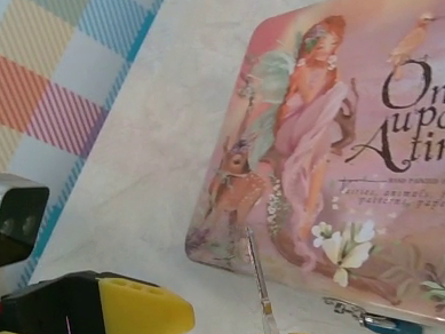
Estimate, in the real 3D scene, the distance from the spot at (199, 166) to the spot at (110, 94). 34.9 cm
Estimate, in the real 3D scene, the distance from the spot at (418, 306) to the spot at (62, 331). 20.4 cm
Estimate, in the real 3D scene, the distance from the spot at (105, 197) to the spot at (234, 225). 36.5 cm
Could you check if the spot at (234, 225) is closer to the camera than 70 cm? yes
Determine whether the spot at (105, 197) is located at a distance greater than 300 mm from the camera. yes
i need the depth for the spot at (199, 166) 47.1 cm
